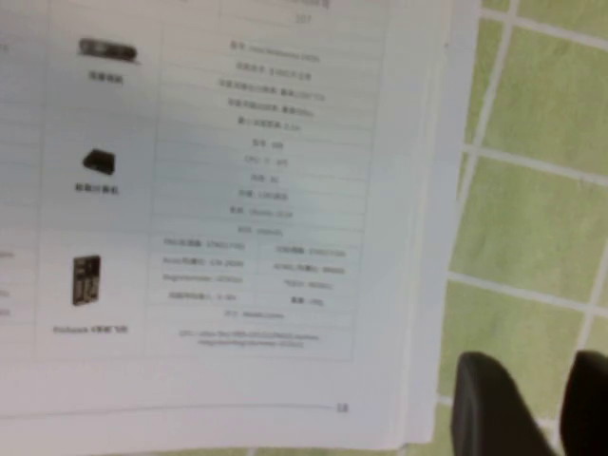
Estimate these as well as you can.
**Question:** What distance is the spot at (501, 432) from the camera at? No need to be exact.
**Answer:** 8 cm.

**Question:** From the camera's point of view, is the spot at (166, 169) more than 31 cm away? True or false?
**Answer:** False.

**Question:** Work out how far the spot at (83, 282) is from the camera's viewpoint. No need to be exact.
**Answer:** 17 cm.

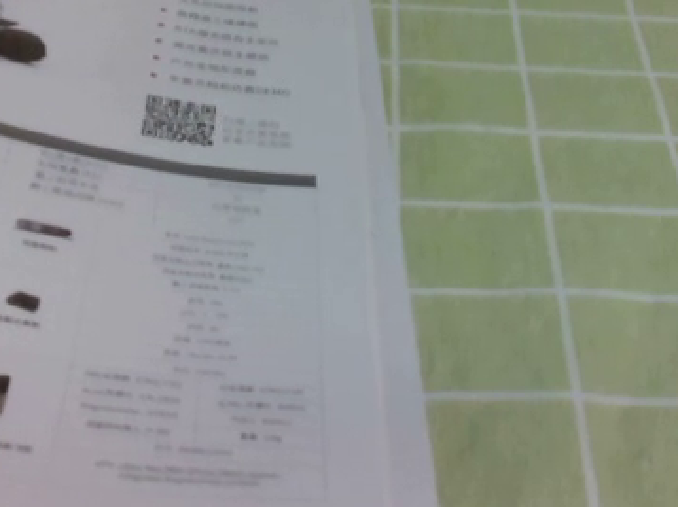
**Question:** What distance is the spot at (561, 390) from the camera at? No need to be exact.
**Answer:** 32 cm.

**Question:** From the camera's point of view, is the spot at (294, 430) more than 20 cm away? True or false?
**Answer:** True.

**Question:** Work out how far the spot at (497, 366) is from the camera's viewpoint. No need to be exact.
**Answer:** 32 cm.

